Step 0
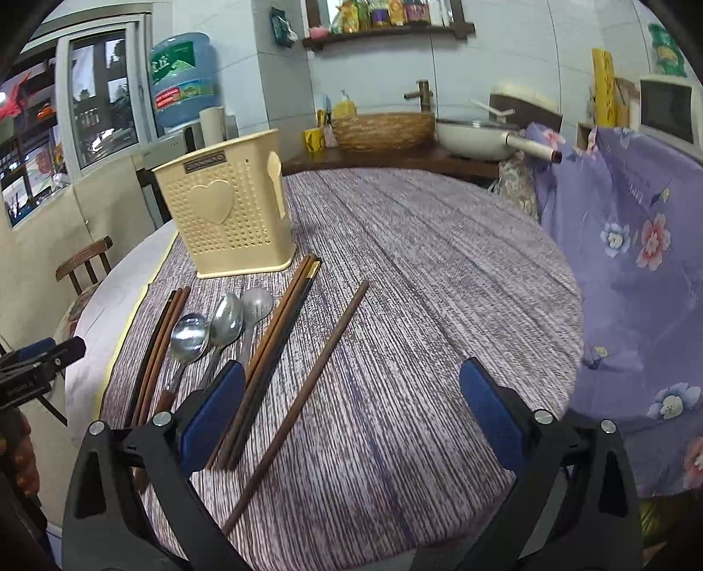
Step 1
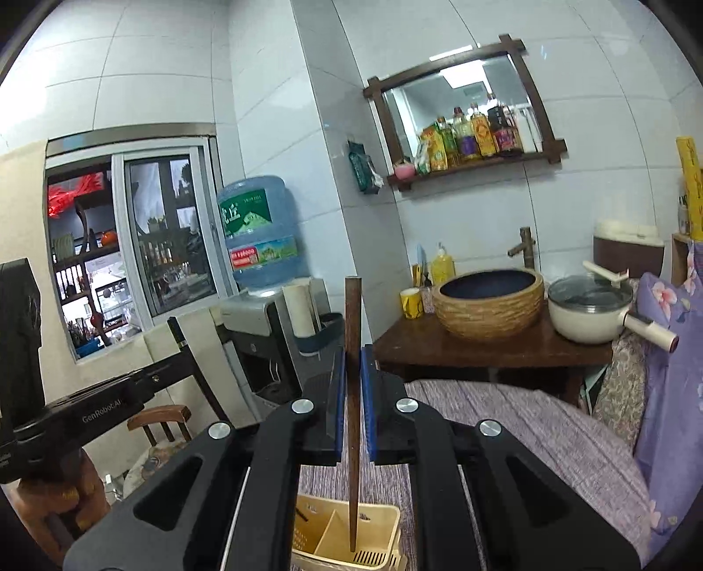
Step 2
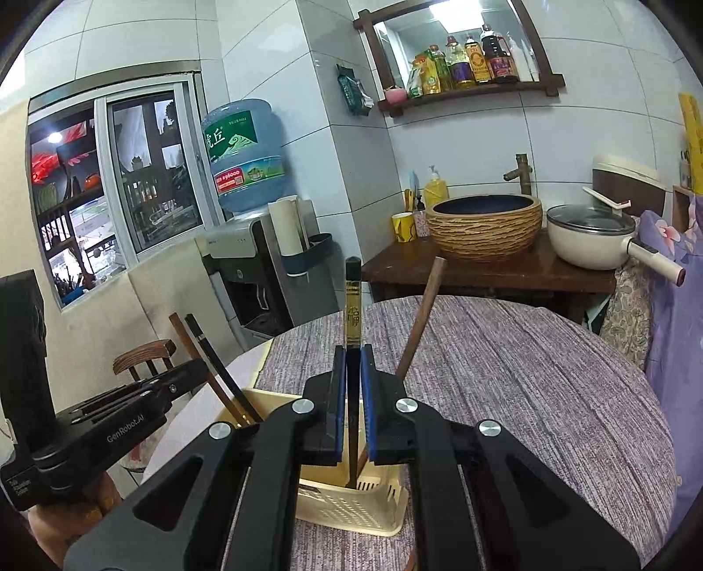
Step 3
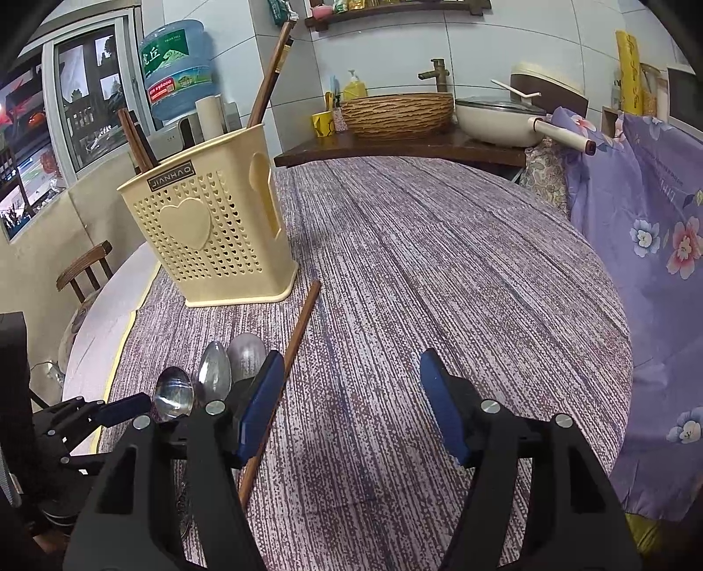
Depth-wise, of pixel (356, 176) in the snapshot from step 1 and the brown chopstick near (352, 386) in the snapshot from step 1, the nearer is the brown chopstick near (352, 386) in the snapshot from step 1.
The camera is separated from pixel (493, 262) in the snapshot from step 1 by 98.7 cm.
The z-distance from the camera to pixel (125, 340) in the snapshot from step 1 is 68.5 cm.
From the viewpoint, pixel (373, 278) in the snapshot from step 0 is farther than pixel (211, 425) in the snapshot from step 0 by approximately 19.9 cm.
